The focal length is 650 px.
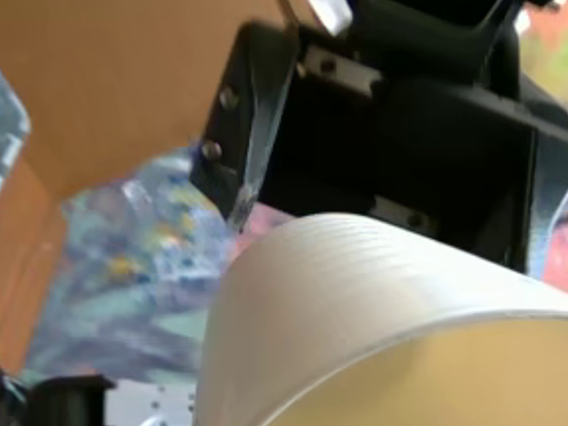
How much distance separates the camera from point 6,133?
71.7cm

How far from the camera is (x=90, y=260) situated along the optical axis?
994mm

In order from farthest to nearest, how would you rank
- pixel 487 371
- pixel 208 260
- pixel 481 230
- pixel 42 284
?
pixel 208 260, pixel 42 284, pixel 481 230, pixel 487 371

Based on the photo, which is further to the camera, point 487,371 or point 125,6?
point 125,6

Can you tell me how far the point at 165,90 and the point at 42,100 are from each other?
0.173m

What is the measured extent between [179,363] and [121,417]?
67.4 centimetres

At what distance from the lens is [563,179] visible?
219 millimetres

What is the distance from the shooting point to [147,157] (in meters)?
0.933

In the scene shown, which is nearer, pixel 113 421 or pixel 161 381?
pixel 113 421

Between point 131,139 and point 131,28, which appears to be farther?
point 131,139

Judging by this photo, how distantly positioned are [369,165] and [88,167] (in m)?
0.750

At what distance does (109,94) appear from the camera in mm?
885

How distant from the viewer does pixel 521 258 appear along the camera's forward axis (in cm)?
19.5

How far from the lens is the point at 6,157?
0.643 m

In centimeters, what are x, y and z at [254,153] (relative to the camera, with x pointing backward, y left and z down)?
(-18.8, 0.9, -1.7)

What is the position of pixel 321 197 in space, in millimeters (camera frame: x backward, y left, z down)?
(-260, -14, -6)

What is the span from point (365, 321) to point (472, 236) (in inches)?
6.86

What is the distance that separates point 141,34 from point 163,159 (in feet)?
0.588

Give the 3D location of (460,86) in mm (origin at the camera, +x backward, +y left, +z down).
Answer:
(-240, -61, -44)

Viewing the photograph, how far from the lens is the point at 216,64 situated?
0.887m

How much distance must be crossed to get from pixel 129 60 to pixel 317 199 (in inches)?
26.73

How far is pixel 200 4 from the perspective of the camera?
0.851 m

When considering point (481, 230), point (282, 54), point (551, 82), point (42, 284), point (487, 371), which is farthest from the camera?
point (551, 82)
